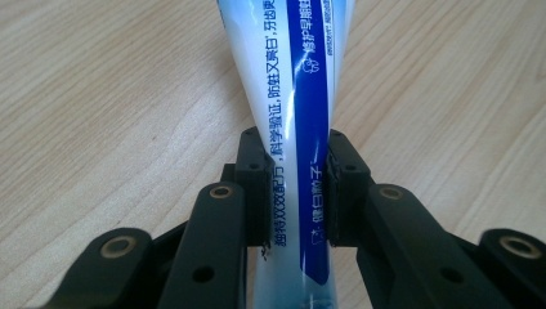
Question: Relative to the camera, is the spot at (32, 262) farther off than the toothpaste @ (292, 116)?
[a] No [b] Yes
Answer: b

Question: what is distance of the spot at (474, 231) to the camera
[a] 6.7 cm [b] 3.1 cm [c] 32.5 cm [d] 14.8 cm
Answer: d

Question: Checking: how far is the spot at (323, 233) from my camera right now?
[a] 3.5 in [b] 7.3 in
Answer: a

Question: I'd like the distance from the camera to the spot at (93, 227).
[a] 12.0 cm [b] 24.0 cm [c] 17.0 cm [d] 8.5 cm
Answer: a

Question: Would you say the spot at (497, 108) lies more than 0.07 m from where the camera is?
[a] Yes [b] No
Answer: a

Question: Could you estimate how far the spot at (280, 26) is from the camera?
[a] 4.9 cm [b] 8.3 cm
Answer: b

